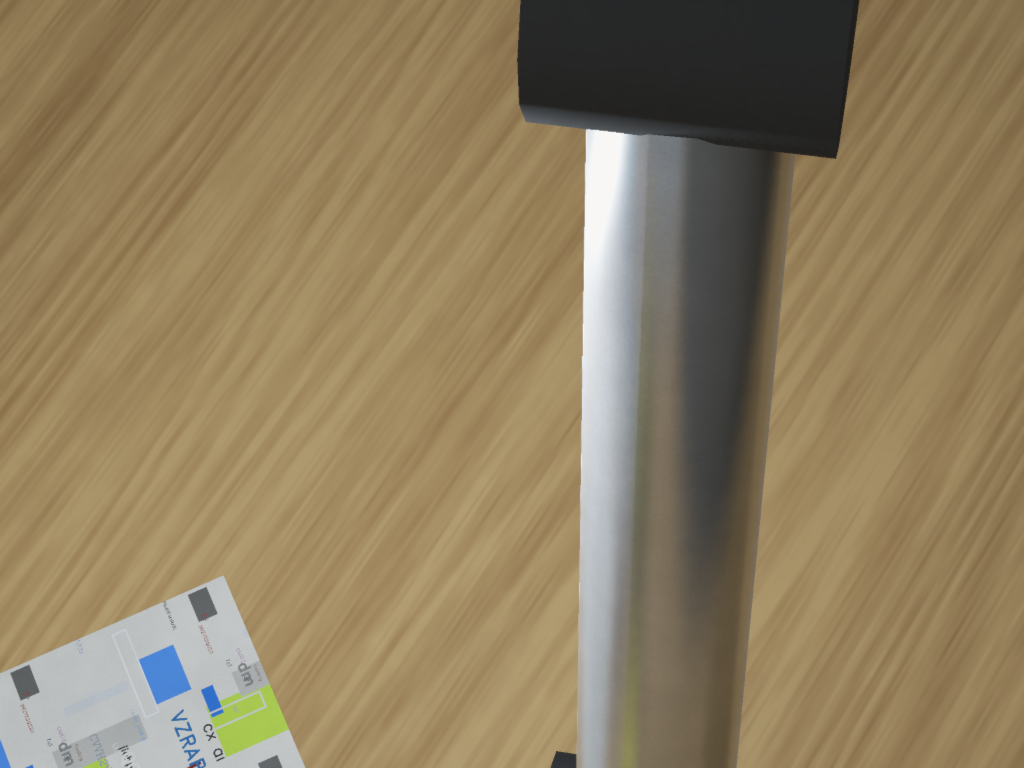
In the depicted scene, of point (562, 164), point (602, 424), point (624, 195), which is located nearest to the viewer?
point (624, 195)

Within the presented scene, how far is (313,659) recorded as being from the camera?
104.4cm

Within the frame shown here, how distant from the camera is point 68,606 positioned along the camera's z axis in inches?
41.72

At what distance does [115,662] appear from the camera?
1.049 meters

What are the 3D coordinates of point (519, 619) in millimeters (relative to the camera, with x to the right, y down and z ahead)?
(3, 93, 1045)

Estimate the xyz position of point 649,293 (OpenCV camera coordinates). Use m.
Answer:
(0.033, -0.021, 0.627)

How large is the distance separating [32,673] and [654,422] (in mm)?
461

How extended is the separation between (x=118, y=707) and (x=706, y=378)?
18.12 inches

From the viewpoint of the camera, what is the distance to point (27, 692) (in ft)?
3.433

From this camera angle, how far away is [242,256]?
111.6 cm

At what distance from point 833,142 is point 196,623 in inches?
21.19

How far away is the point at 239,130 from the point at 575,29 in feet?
1.942

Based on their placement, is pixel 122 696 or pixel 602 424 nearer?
pixel 602 424

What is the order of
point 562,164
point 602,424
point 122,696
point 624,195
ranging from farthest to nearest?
point 562,164, point 122,696, point 602,424, point 624,195

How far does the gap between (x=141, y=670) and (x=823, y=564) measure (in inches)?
10.71

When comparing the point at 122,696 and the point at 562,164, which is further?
the point at 562,164

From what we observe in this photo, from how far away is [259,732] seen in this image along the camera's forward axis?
1.033 metres

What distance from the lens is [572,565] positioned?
105.2cm

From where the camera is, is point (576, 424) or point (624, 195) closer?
point (624, 195)

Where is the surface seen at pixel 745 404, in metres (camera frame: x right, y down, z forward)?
(0.058, 0.005, 0.664)

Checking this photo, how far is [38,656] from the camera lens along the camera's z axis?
1.052 m

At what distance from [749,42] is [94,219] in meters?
0.613

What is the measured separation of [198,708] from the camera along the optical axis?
1.039 metres
